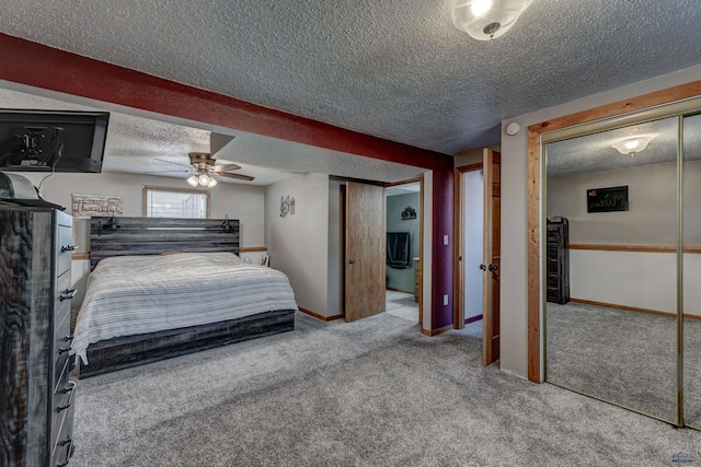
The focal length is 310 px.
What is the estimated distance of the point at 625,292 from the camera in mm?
2318

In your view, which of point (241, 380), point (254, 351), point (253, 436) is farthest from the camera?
point (254, 351)

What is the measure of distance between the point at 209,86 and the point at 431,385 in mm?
2776

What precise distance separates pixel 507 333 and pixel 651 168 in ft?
5.26

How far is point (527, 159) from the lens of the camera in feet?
8.42

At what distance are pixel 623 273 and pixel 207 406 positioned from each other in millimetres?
3239

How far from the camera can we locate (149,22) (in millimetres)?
1450

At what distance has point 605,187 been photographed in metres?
2.34

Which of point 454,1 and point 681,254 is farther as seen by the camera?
point 681,254

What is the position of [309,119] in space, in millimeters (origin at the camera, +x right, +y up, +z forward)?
(-357, 990, 2664)

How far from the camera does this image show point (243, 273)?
12.4 feet

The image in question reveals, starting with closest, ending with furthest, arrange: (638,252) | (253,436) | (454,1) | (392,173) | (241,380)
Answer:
(454,1), (253,436), (638,252), (241,380), (392,173)

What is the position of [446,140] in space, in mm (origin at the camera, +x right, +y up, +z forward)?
(1029, 1000, 3293)

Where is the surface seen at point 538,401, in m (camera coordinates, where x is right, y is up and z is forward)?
(1.37, -1.23, 2.23)

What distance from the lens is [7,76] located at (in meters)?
1.54

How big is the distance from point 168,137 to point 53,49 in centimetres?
160

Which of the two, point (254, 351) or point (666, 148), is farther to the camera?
point (254, 351)

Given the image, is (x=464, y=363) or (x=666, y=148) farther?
(x=464, y=363)

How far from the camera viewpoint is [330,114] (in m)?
2.57

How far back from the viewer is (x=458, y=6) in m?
1.23

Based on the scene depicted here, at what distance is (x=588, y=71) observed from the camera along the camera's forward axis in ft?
6.25

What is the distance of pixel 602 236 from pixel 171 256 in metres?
5.59

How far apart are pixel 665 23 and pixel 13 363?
9.80 ft
